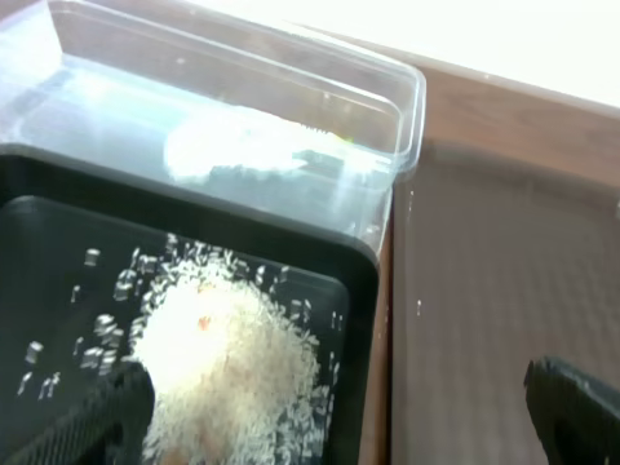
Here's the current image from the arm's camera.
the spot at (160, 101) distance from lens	260 millimetres
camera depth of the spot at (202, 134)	270 millimetres
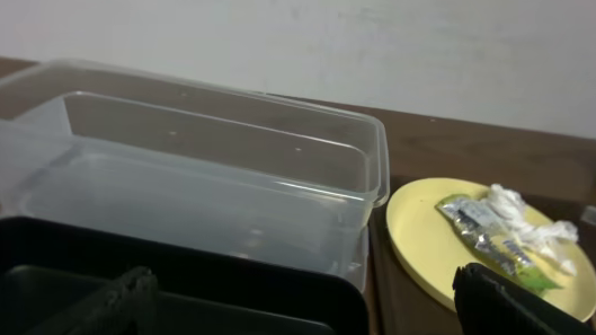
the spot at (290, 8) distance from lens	526 millimetres
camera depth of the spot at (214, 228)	272 millimetres
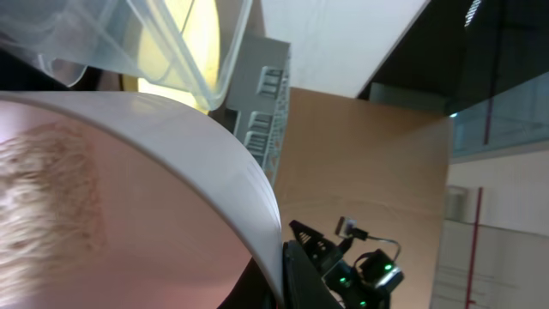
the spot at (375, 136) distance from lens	1124 millimetres
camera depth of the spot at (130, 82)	221 millimetres
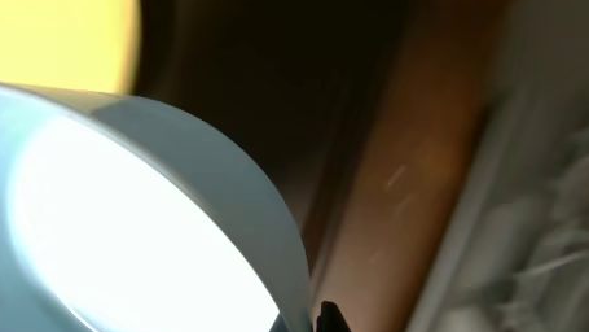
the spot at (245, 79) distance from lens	187 millimetres
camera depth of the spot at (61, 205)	131 millimetres
